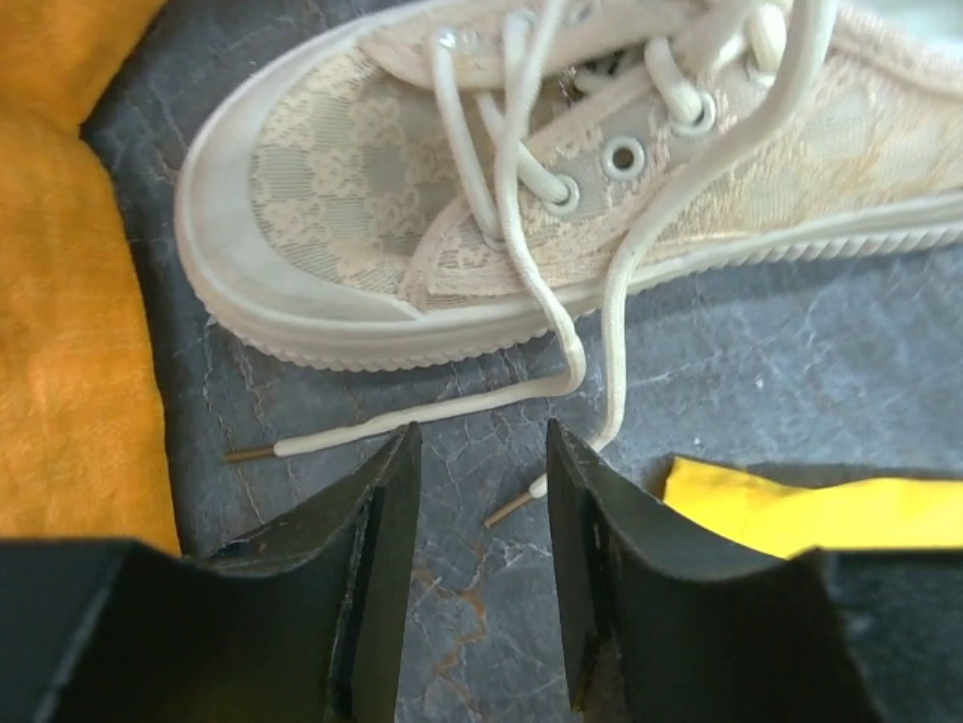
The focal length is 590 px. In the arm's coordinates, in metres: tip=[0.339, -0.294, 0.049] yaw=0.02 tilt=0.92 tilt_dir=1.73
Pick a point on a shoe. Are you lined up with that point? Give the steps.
Shoe: pixel (376, 219)
Going straight down, the gripper lands at: (509, 425)
Error right in the picture ~ -0.028 m
Error up in the picture ~ 0.058 m
Picture right, in the arm's axes = (cos(yaw), sin(yaw)) = (cos(0.02), sin(0.02)) = (1.000, 0.020)
Picture up, in the arm's axes = (-sin(yaw), cos(yaw)) = (-0.020, 1.000)
Move = error right * picture right + error up * picture up = -0.028 * (1.000, 0.020) + 0.058 * (-0.020, 1.000) = (-0.029, 0.057) m
New position = tip + move = (0.339, -0.294) + (-0.029, 0.057) = (0.310, -0.237) m
Length of the move = sqrt((-0.029)**2 + 0.057**2) = 0.064 m
Lined up (within 0.02 m)? 0.064 >= 0.02, so no
